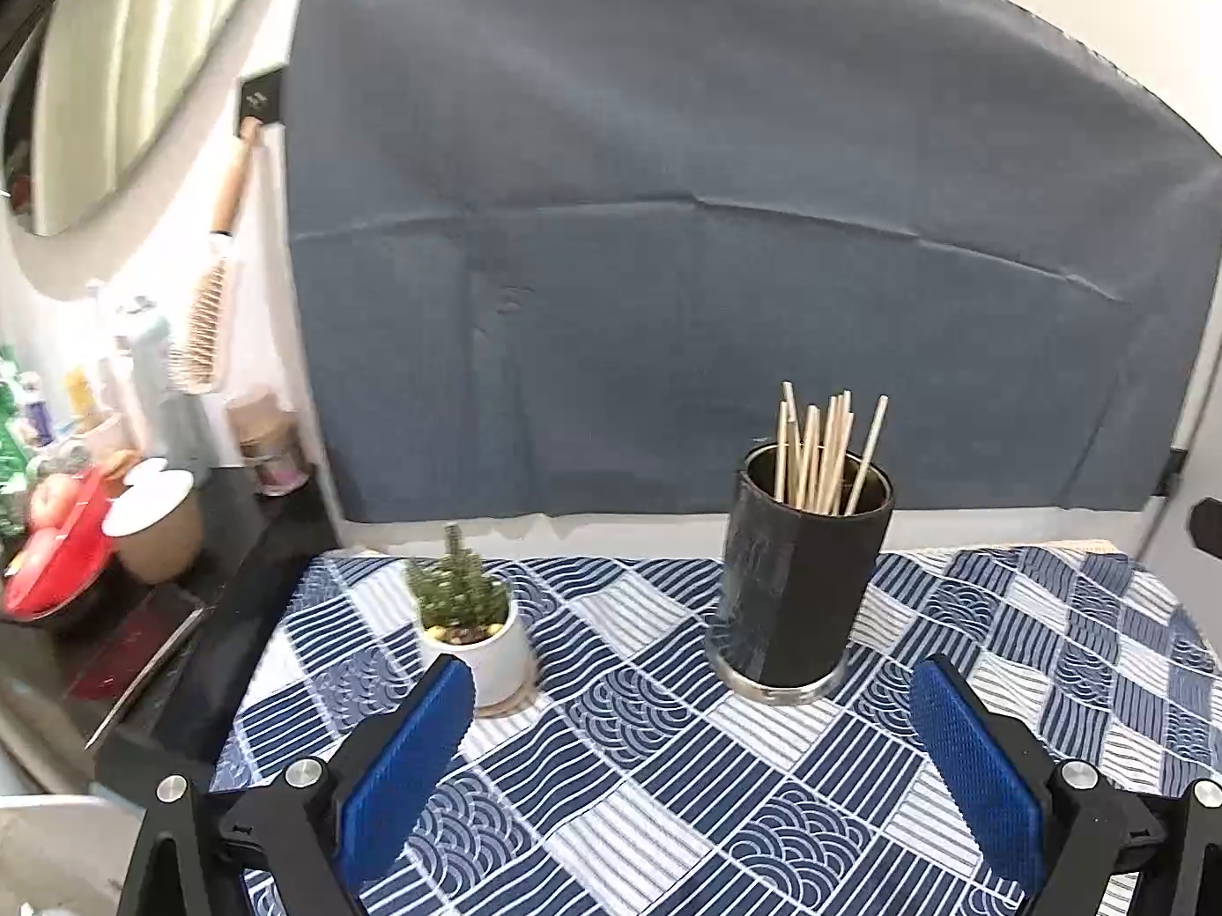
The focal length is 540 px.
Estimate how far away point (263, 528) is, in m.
0.382
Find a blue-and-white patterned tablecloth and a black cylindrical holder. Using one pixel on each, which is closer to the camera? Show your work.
Blue-and-white patterned tablecloth: at (655, 824), depth ≈ 28.9 cm
Black cylindrical holder: at (800, 591), depth ≈ 32.7 cm
Compare the depths: 28.9 < 32.7
Answer: blue-and-white patterned tablecloth
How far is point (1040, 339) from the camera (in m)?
0.493
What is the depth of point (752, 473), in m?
0.360
